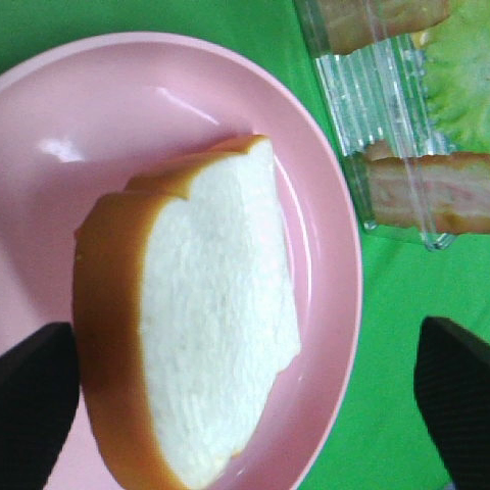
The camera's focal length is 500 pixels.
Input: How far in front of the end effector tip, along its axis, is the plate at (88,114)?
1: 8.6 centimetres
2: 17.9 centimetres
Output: 1
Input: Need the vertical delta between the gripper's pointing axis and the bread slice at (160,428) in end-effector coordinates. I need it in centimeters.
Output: Down: 1.1 centimetres.
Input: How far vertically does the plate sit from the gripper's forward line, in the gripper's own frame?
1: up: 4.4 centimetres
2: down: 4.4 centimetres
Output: 1
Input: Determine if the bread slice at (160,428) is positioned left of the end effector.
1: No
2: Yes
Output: 2
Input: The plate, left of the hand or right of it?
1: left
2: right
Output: 1
